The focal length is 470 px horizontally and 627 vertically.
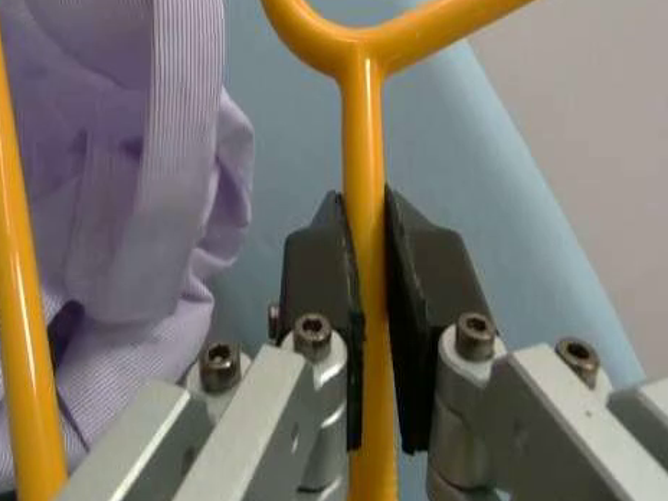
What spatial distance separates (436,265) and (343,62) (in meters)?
0.052

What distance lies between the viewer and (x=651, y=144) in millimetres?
597

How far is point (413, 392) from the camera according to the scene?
97mm

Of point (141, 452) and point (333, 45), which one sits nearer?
point (141, 452)

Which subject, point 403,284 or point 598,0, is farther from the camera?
point 598,0

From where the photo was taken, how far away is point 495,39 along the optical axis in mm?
642

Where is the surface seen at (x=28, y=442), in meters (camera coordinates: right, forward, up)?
(-0.066, 0.099, -0.031)

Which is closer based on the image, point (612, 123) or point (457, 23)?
point (457, 23)

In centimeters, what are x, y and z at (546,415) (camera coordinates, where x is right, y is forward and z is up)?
(3.0, 6.8, -1.8)

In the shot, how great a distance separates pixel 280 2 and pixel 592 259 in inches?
24.23

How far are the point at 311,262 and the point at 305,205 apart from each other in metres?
0.455

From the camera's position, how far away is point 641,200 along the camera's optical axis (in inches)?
23.85

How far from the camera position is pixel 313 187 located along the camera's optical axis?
55.6cm

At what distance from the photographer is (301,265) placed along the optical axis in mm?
106

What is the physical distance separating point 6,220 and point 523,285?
1.585ft

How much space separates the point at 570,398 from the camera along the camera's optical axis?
68mm

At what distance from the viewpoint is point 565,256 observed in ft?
1.649
